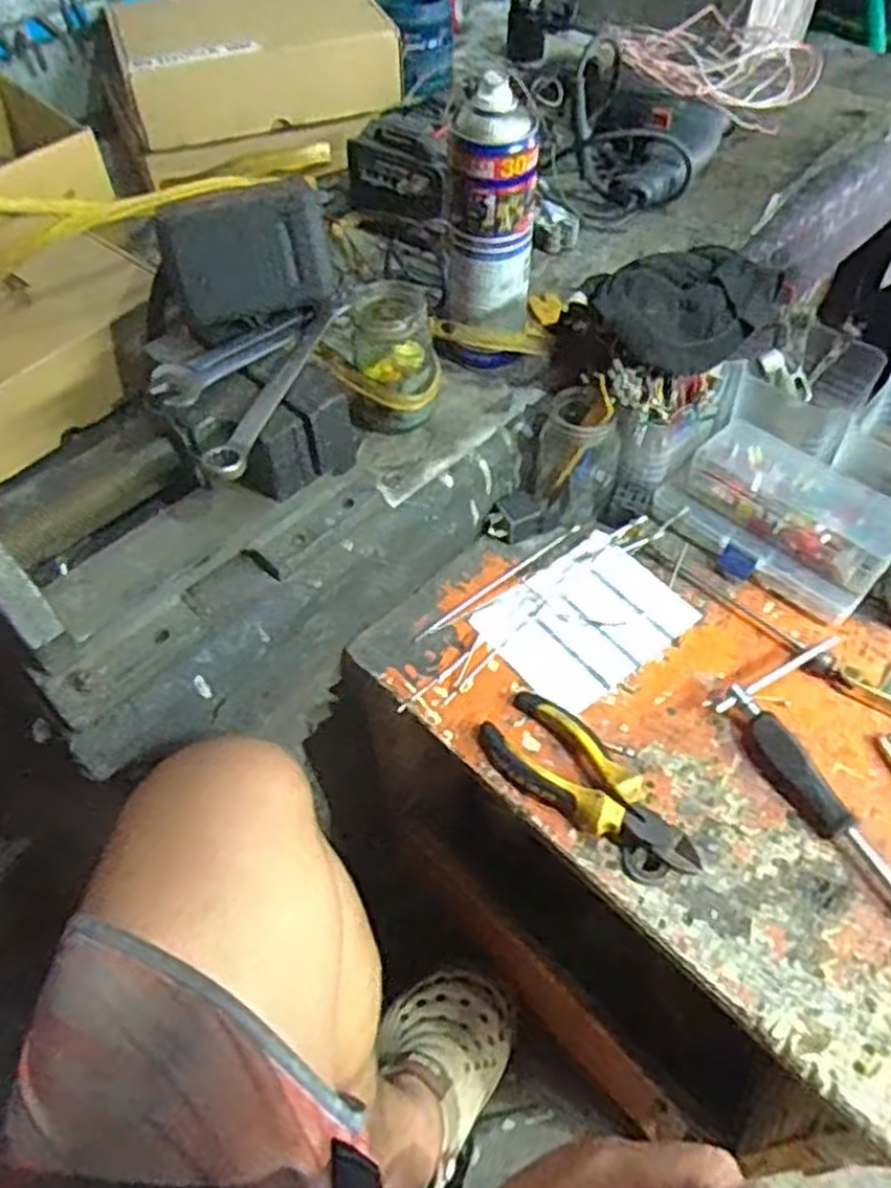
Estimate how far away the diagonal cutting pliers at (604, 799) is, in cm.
53.2
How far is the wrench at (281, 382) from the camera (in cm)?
55.5
